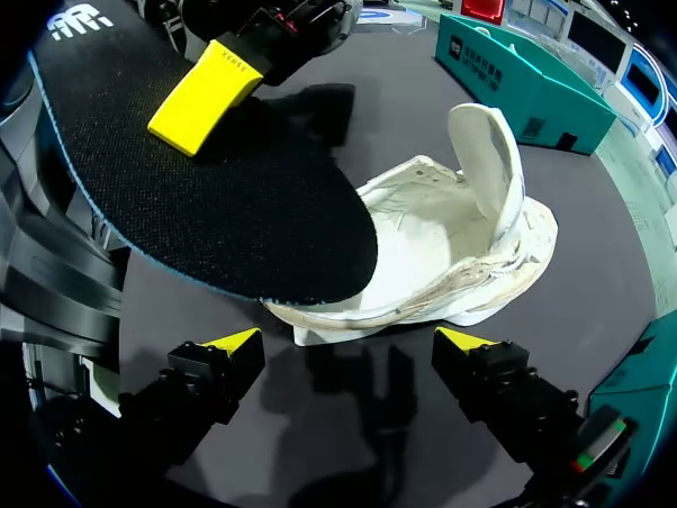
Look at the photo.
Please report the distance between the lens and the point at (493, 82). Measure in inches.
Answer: 10 inches
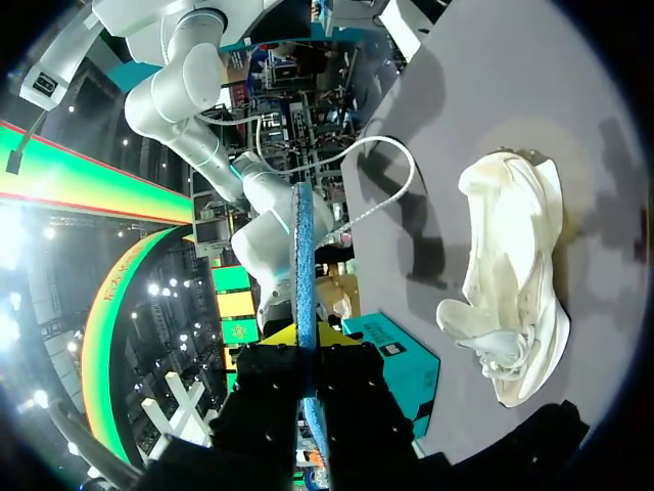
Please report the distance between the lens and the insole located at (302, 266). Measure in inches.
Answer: 4 inches
